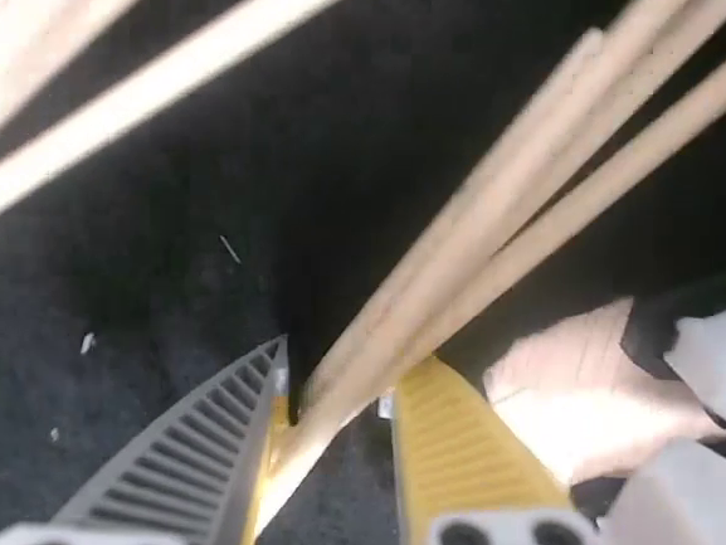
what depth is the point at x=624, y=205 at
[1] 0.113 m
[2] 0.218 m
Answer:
[1]
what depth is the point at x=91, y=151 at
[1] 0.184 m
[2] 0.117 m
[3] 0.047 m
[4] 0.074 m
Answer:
[2]
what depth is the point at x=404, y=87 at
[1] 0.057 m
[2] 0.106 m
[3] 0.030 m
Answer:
[2]
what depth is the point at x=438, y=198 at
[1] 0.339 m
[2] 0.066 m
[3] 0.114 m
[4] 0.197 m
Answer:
[3]
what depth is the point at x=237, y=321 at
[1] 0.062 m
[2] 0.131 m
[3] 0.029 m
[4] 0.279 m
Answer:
[2]
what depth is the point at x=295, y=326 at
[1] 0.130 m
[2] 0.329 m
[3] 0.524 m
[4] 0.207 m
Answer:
[1]
